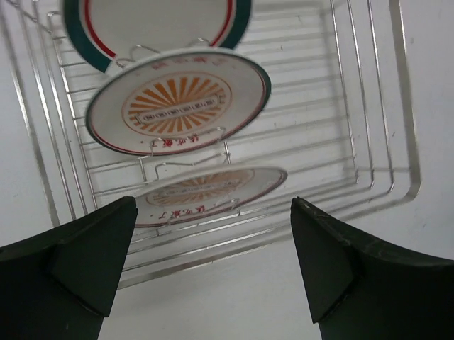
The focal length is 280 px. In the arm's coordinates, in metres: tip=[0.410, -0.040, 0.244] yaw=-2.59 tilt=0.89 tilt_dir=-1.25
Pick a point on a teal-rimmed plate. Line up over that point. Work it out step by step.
Teal-rimmed plate: pixel (103, 28)
Spot straight below the gripper: (183, 187)
Gap right in the picture: about -0.073 m
Gap up in the picture: about 0.153 m
Picture right, in the arm's axes = (cos(yaw), sin(yaw)) = (cos(-2.59), sin(-2.59)) = (-0.852, -0.524)
Picture up, in the arm's axes = (-sin(yaw), cos(yaw)) = (0.524, -0.852)
Move = gap right * picture right + gap up * picture up = -0.073 * (-0.852, -0.524) + 0.153 * (0.524, -0.852) = (0.142, -0.092) m
Goal = tip + move = (0.410, -0.040) + (0.142, -0.092) = (0.552, -0.132) m
Length of the move = sqrt(0.142^2 + (-0.092)^2) = 0.169 m
Lined up before moving (within 0.02 m)? 0.169 >= 0.02, so no
